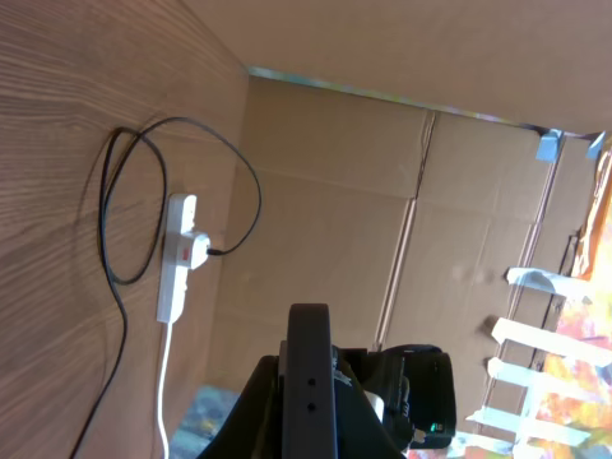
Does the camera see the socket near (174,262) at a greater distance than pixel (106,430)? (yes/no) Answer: yes
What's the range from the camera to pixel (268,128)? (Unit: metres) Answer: approx. 0.985 m
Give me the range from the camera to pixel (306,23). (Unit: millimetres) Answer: approx. 550 mm
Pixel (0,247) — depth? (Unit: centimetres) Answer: approx. 30.3 cm
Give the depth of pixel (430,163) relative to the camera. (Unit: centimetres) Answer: approx. 97.7 cm
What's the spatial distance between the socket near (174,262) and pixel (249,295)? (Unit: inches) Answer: approx. 17.7 in
